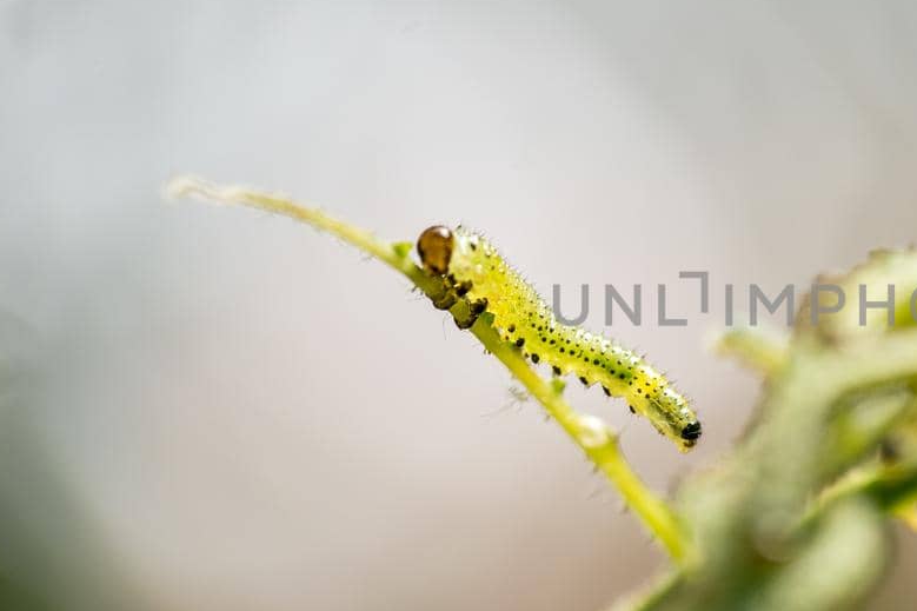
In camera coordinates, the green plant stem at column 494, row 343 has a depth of 12.6 cm.
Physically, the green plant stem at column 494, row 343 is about 3.1 cm in length.
